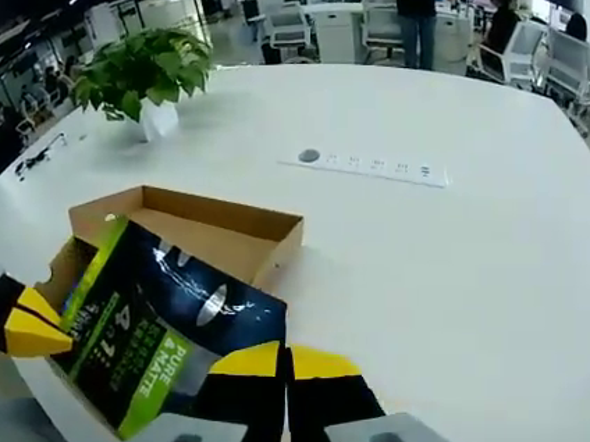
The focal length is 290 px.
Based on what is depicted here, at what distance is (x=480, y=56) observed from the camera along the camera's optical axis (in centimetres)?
178.7

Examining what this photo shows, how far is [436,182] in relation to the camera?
1.435ft

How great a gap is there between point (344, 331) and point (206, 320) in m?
0.20

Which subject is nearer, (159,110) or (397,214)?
(397,214)

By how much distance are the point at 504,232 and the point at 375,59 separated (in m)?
3.04

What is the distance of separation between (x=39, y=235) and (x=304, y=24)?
3.15m

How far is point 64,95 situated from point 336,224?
6.90 m

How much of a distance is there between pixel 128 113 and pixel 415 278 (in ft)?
2.08

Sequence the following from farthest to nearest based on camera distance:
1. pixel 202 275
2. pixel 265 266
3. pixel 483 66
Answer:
pixel 483 66 > pixel 265 266 > pixel 202 275

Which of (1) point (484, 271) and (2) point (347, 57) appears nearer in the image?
(1) point (484, 271)

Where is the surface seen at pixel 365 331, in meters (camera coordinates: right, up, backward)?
(0.076, -0.119, -0.294)

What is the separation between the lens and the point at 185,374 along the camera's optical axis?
0.416ft

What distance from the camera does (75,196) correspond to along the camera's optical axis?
1.941 ft

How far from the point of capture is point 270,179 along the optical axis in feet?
1.65

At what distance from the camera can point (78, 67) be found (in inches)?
163.09

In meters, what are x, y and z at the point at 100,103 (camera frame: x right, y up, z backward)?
(-0.489, 0.297, -0.579)

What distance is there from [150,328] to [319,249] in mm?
265

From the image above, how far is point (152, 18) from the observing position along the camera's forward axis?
4.78m

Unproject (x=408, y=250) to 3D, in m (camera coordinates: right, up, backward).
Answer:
(0.147, -0.039, -0.358)

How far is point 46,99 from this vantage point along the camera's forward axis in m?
4.16

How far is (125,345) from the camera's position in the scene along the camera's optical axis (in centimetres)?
13.7

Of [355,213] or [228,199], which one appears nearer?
[355,213]

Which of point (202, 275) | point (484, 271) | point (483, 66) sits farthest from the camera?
point (483, 66)
